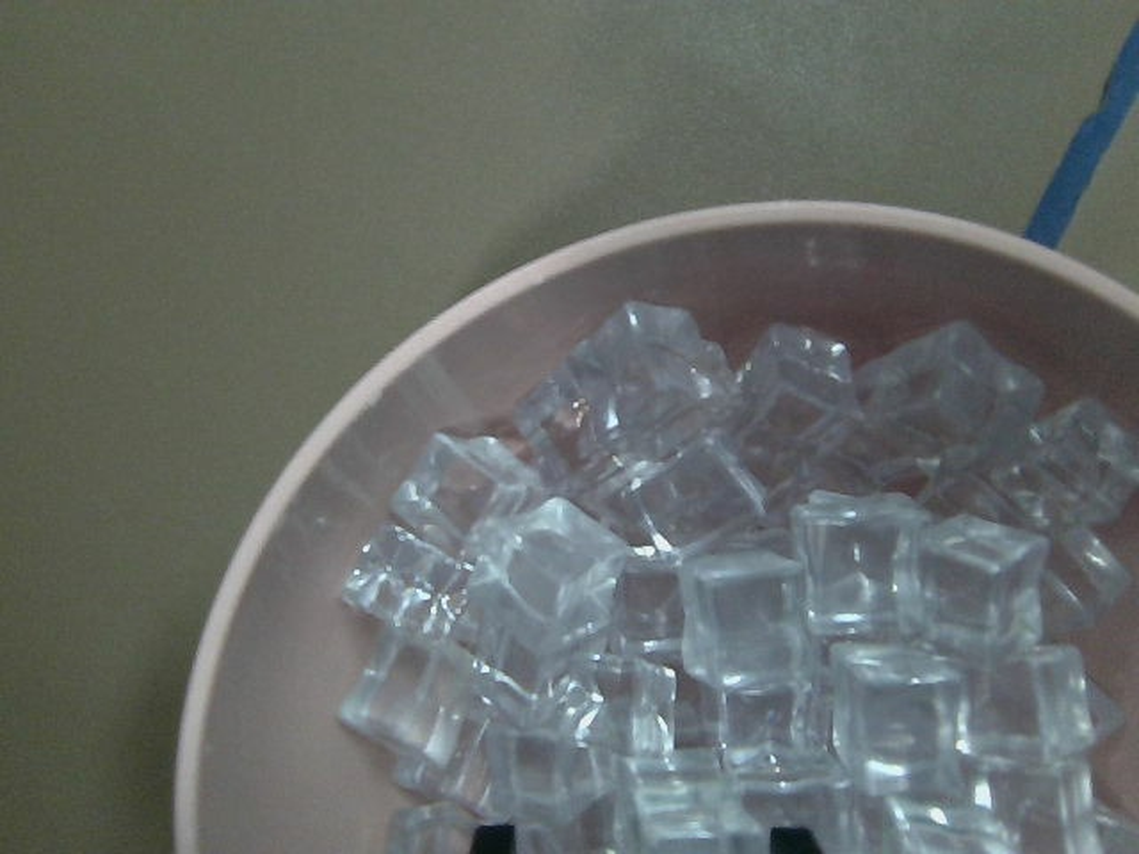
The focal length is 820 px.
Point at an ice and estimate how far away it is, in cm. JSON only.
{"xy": [856, 541], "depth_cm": 16.5}
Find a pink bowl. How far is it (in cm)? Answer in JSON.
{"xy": [274, 778], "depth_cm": 15.7}
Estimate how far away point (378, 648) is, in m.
0.180
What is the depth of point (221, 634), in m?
0.130
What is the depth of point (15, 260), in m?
0.226
